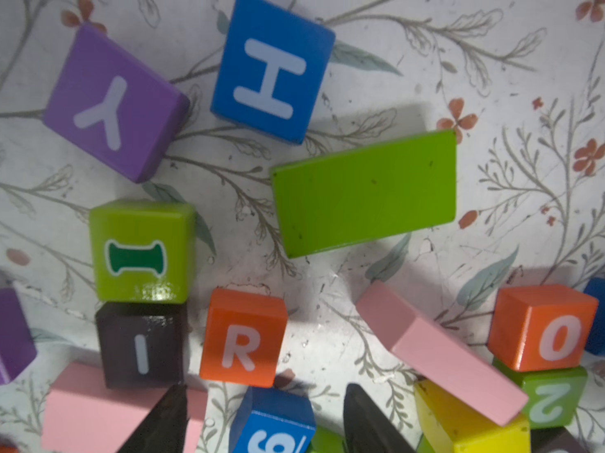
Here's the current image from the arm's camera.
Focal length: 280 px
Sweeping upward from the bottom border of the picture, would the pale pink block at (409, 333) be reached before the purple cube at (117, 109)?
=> yes
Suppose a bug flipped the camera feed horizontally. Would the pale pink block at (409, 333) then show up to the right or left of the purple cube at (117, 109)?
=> left
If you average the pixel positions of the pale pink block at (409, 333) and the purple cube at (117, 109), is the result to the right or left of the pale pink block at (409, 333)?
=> left
